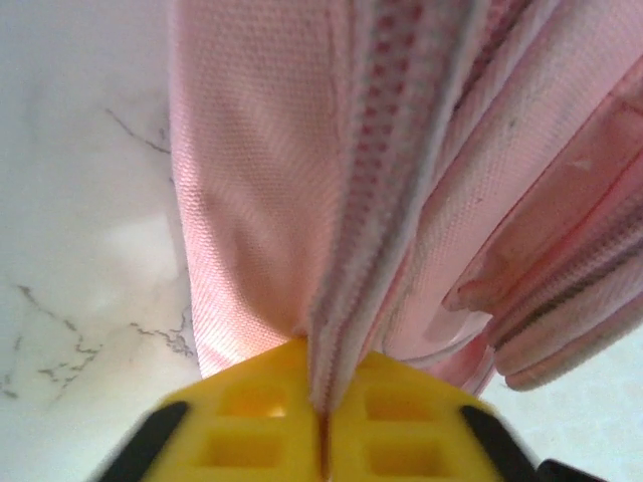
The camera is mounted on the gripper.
### Along the viewing direction, how far away is the spot at pixel <527, 24>?
6.1 centimetres

### The spot at pixel <365, 250> from the spot at pixel <623, 268>, distance?
6.4 centimetres

### Say the depth of the spot at pixel <212, 134>.
7.2 centimetres

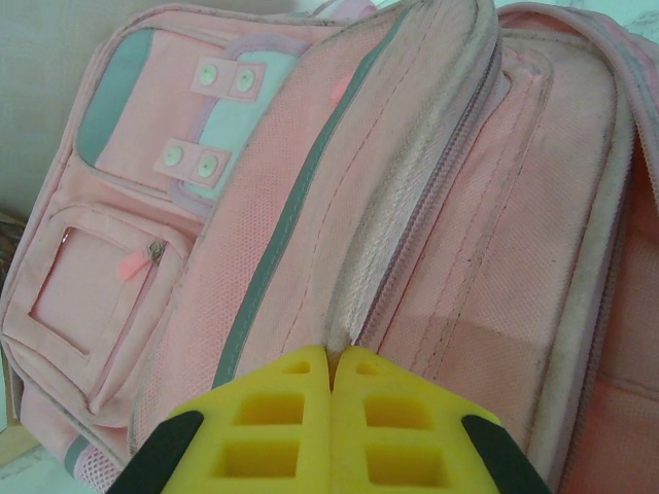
### Along the viewing direction, how far away is the spot at pixel <429, 188>?
11.7 centimetres

### The spot at pixel <448, 204> from the spot at pixel <529, 436>, distance?
7.4 centimetres

### Say the depth of the spot at pixel <510, 236>.
13.6 centimetres

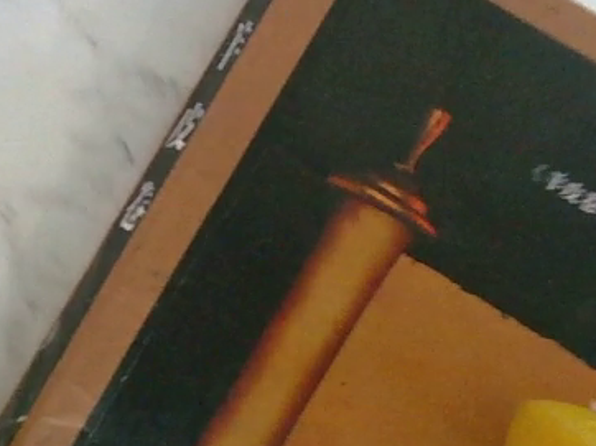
### Along the viewing direction, how far away is the spot at pixel <272, 10>?
8.6 centimetres

### The spot at pixel <18, 262> from the spot at pixel <473, 61>, distance?
7.1 centimetres

### Say the depth of the spot at pixel <582, 242>.
9.9 centimetres

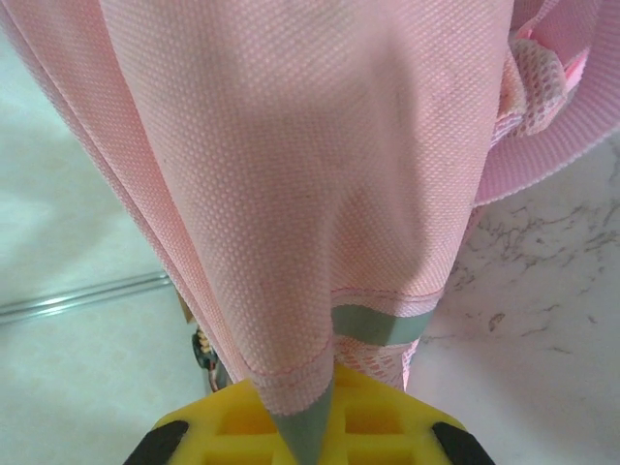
### Along the viewing direction, how far away is the spot at pixel <601, 182>?
16.0 centimetres

### The spot at pixel <7, 245> from the spot at pixel <69, 347>, distance?
29.3 centimetres

### Say the depth of the spot at pixel <510, 251>.
19.9 centimetres

